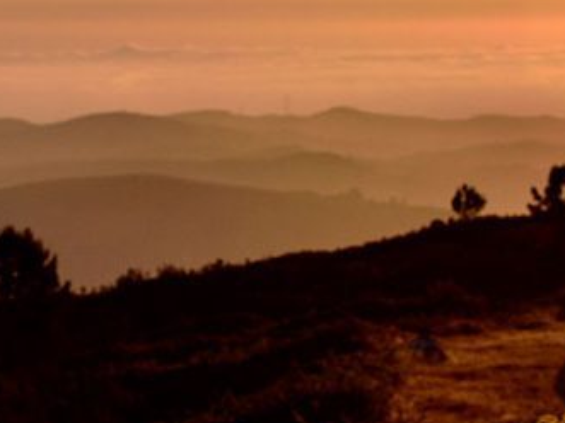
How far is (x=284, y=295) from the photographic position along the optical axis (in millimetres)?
40723

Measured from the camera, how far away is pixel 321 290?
41.7 metres

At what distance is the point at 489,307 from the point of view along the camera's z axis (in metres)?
38.2

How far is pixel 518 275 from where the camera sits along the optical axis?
1715 inches

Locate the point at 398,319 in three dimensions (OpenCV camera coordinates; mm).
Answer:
(3150, 2971, 36172)

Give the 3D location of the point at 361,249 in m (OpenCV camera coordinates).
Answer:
(2.98, 1.48, 50.64)

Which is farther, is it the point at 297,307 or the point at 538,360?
the point at 297,307

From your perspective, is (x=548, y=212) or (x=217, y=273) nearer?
(x=217, y=273)

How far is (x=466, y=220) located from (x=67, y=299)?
21.4 meters

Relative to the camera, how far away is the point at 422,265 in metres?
44.6

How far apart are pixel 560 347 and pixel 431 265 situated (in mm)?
11501

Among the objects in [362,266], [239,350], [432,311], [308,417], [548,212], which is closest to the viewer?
[308,417]

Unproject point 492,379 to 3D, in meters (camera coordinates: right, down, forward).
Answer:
(4.54, 3.66, 28.92)

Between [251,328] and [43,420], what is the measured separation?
1746 cm

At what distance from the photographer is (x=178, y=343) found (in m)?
33.6

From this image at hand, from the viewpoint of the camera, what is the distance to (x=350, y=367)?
27.9 m

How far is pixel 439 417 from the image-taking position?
2428cm

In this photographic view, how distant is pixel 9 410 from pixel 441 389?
10.6 meters

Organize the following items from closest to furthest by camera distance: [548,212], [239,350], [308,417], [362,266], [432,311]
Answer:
[308,417]
[239,350]
[432,311]
[362,266]
[548,212]

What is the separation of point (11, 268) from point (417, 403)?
81.7 ft

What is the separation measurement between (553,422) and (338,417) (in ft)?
45.5

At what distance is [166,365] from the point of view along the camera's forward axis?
30449mm

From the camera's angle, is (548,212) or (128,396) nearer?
(128,396)
